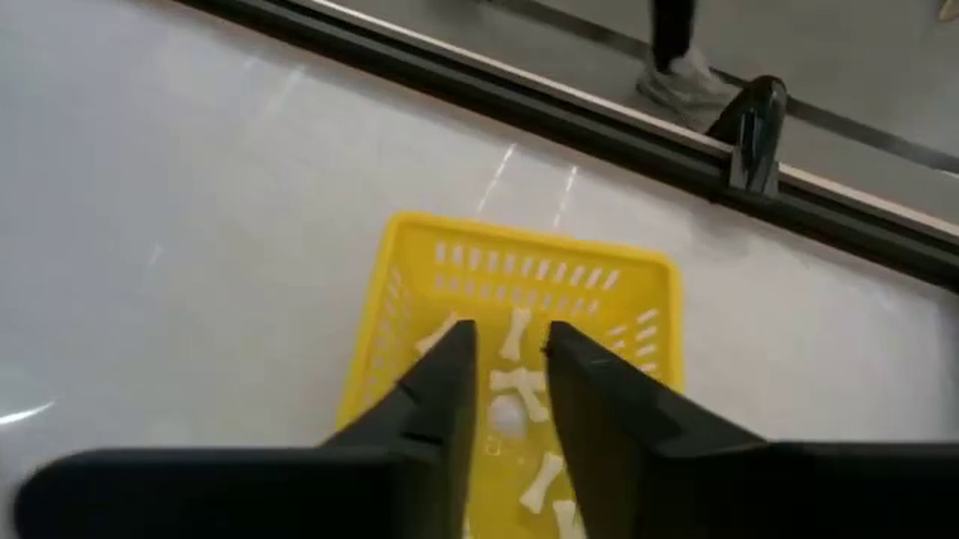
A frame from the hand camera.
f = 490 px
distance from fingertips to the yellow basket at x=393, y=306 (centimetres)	9.3
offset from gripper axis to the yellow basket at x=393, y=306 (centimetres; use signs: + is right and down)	-4.3, 2.6
